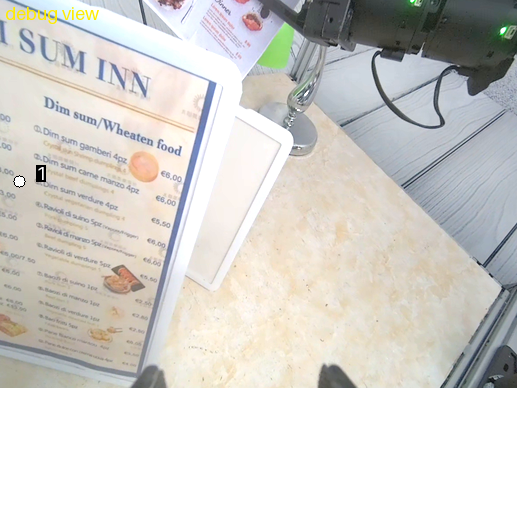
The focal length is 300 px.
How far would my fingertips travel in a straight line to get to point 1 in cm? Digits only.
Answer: 18.4
